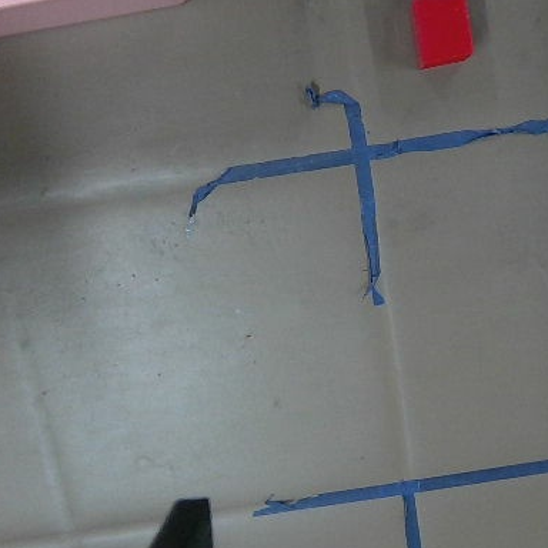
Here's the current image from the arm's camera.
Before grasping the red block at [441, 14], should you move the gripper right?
yes

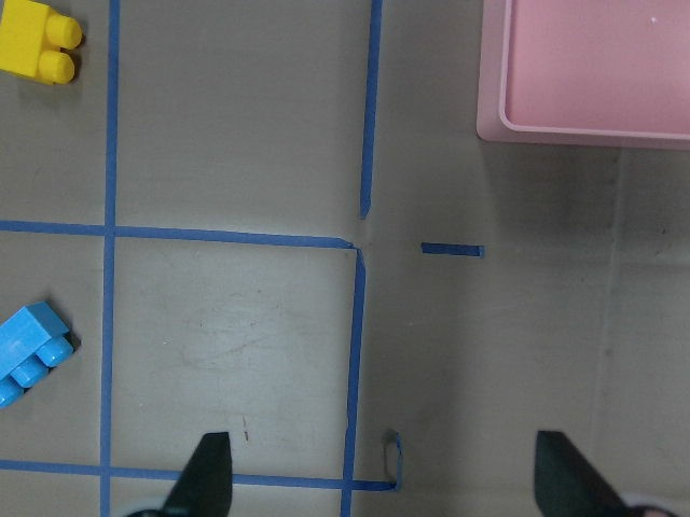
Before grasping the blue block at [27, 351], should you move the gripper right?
no

